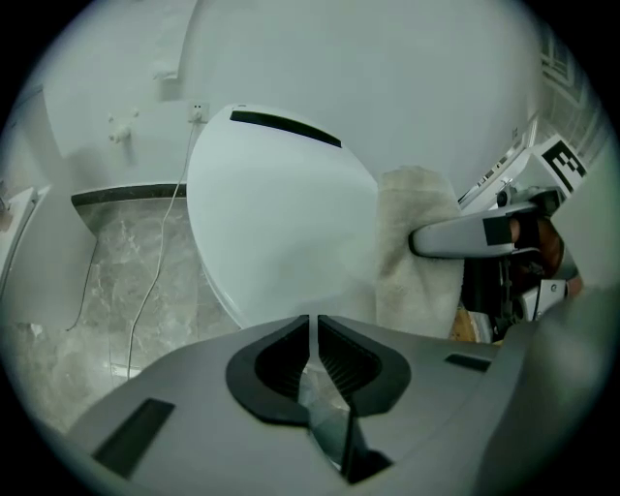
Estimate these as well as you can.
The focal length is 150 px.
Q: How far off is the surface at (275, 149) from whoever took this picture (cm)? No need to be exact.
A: 24 centimeters
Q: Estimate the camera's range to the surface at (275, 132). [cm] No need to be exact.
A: 26 centimeters
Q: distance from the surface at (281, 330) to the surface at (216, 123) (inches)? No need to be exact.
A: 14 inches
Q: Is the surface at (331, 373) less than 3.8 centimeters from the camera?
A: No
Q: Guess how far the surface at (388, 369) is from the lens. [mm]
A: 45 millimeters
